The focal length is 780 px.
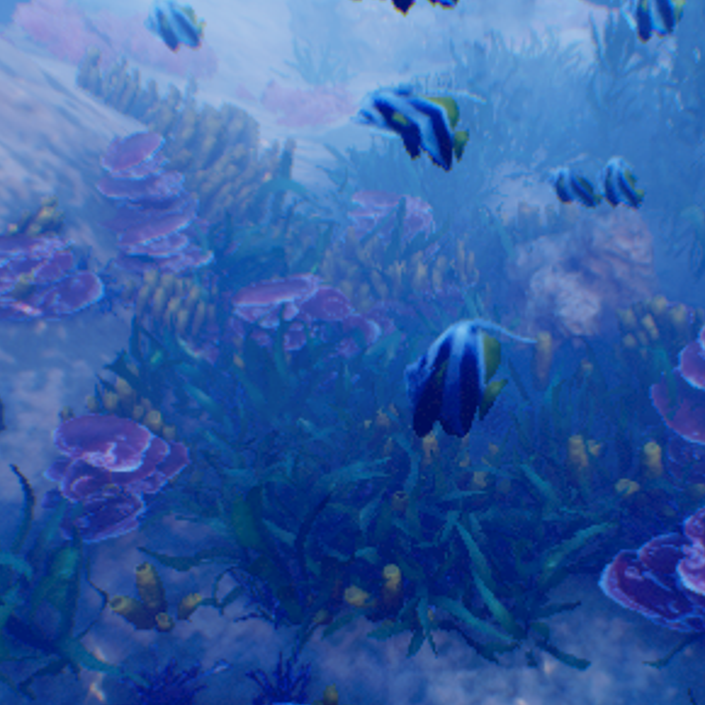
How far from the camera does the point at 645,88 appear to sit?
14.8 m

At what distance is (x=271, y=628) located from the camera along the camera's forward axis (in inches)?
231

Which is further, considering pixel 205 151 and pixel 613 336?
pixel 205 151

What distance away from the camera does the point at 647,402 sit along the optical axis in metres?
7.21

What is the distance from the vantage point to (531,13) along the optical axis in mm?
23362

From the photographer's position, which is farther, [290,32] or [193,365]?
[290,32]

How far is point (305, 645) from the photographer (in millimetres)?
5692

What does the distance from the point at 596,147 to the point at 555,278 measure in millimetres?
4357

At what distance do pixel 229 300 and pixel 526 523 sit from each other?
4.72 metres

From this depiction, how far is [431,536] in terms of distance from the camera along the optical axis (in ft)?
21.2

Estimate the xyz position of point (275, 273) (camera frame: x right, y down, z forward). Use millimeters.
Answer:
(-927, -909, 10473)

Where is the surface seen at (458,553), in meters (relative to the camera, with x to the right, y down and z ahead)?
(0.83, 1.57, 5.82)

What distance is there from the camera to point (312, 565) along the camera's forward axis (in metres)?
5.61

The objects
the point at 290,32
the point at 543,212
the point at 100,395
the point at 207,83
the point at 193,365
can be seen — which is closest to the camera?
the point at 100,395

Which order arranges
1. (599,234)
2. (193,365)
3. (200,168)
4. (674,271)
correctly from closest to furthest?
1. (193,365)
2. (599,234)
3. (674,271)
4. (200,168)

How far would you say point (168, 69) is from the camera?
56.8 feet

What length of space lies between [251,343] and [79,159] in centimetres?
347

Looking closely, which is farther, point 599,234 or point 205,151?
point 205,151

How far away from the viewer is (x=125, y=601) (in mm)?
5772

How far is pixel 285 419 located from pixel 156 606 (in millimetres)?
2630

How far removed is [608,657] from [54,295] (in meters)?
6.09

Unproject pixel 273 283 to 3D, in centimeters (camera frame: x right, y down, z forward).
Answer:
(-83, -68, 904)

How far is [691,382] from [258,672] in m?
4.41
